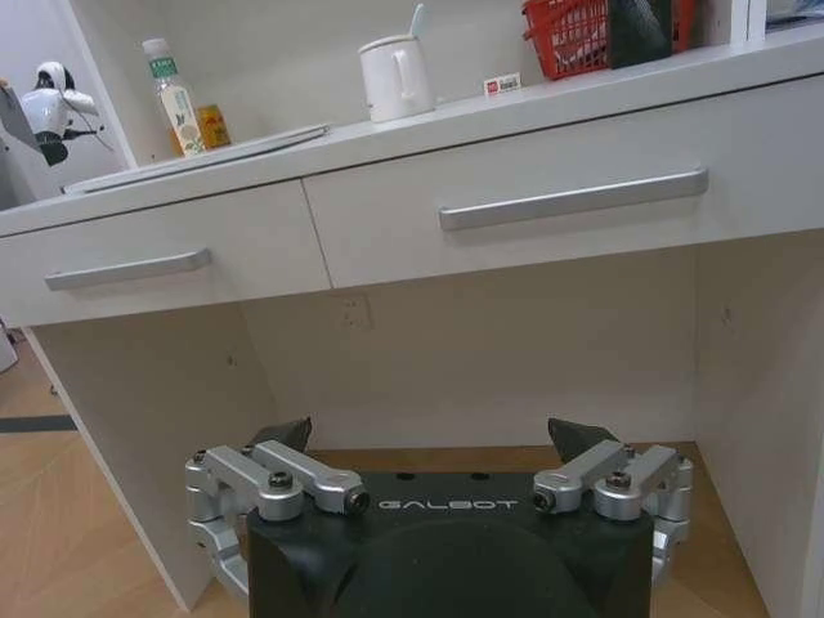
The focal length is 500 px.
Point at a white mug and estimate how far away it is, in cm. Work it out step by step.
Location: (395, 80)
Opposite edges: (364, 85), (425, 70)
Span in the image = √((425 - 364)² + (85 - 70)²) = 63 px
Actual span ≈ 8.1 cm
Depth = focal length × actual span / span in the image = 500 × 8.1 / 63 = 64.3 cm
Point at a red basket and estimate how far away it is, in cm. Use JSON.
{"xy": [568, 28], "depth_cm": 71.7}
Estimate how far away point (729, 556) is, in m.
0.82
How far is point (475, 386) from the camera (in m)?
1.12
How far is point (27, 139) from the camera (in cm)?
268.1
